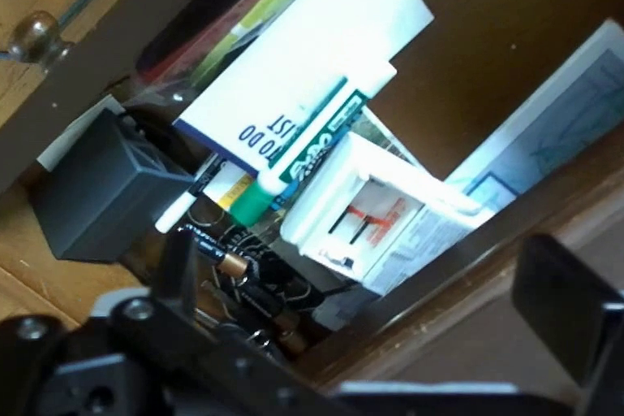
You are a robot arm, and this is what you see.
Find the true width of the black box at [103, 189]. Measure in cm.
8.2
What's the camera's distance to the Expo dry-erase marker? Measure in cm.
31.8
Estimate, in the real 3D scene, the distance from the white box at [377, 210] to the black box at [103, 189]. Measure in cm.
14.6
